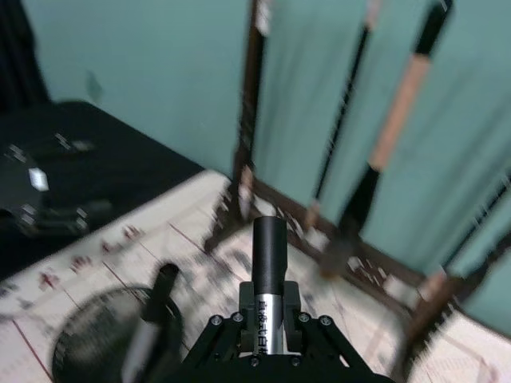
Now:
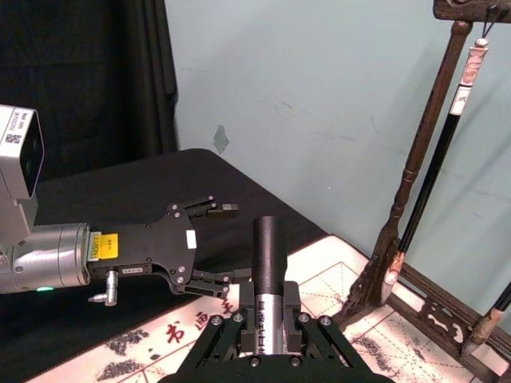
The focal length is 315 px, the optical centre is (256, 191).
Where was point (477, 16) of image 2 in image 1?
out of view
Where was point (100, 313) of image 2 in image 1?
out of view
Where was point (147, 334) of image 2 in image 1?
[15, 286]
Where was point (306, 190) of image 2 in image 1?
[181, 129]
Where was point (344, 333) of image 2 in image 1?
[215, 247]
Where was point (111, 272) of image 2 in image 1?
out of view
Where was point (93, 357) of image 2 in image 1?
out of view
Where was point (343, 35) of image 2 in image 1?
out of view
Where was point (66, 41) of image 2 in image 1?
out of view
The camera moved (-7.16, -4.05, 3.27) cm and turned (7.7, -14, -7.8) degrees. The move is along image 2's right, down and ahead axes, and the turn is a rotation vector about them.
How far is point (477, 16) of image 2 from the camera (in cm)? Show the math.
Same point in image 1: out of view, so can't triangulate
Depth ≈ 21.6 cm
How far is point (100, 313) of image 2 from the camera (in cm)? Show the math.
Same point in image 1: out of view, so can't triangulate
Depth ≈ 38.8 cm
